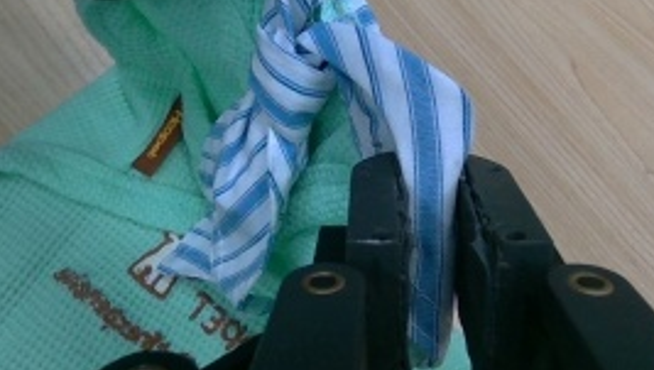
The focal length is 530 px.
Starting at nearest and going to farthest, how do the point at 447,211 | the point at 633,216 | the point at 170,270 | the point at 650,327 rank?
the point at 650,327 < the point at 447,211 < the point at 170,270 < the point at 633,216

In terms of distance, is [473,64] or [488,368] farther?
[473,64]

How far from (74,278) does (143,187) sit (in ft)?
0.116

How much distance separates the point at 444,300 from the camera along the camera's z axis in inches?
3.40

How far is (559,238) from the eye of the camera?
200 mm

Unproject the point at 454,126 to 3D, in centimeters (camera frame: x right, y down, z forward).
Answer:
(2.0, -0.9, 8.0)

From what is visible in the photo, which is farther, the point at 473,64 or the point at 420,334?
the point at 473,64

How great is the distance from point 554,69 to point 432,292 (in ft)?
0.575

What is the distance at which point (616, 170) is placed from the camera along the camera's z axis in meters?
0.211

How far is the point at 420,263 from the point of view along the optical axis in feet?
0.282

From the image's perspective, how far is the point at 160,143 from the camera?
194 millimetres

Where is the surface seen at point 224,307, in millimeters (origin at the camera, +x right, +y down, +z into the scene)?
(-33, 40, 179)

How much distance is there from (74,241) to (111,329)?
0.100 feet

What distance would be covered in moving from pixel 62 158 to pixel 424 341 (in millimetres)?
152

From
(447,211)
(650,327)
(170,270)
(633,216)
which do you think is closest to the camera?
(650,327)

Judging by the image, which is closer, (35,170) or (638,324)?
(638,324)

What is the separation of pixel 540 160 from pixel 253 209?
149mm

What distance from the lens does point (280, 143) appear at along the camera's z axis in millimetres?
97

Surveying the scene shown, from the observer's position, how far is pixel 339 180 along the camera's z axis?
105 millimetres

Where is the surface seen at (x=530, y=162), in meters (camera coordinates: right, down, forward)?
(0.083, -0.009, 0.210)

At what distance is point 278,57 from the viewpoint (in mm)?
90

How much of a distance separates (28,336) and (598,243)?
20.1 centimetres

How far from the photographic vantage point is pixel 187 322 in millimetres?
179
